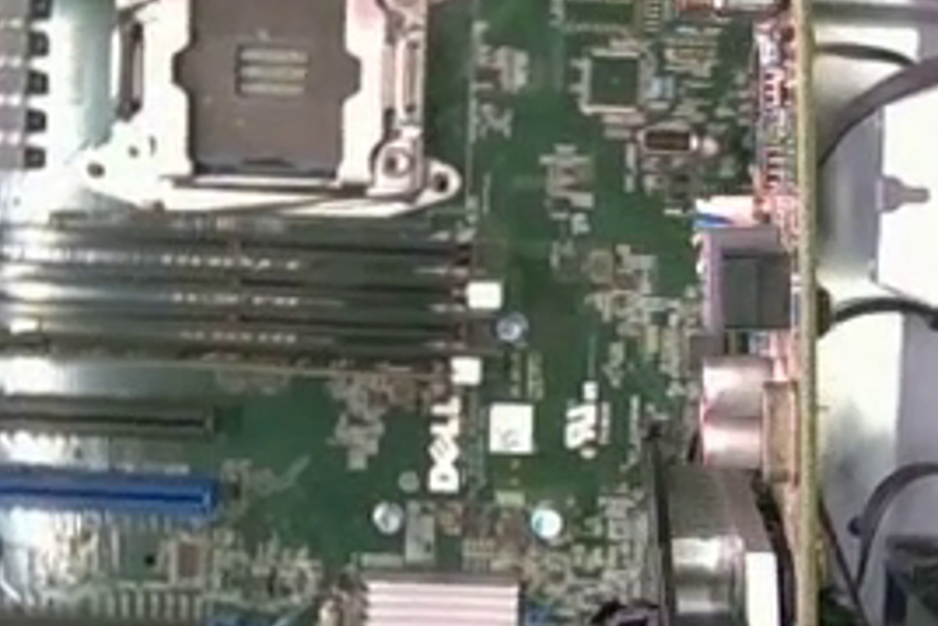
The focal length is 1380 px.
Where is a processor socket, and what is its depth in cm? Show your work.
Pixel: (267, 57)
Endpoints: (114, 69), (422, 77)
Size in pixels = √((422 − 114)² + (77 − 69)²) = 308 px
True size ≈ 8.3 cm
Distance from the camera = focal length × true size ÷ size in pixels = 1380 × 8.3 ÷ 308 = 37.2 cm
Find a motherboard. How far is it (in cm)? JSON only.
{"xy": [243, 127], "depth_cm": 37.2}
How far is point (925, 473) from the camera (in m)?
0.363
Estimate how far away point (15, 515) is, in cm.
37.5
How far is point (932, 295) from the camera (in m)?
0.302
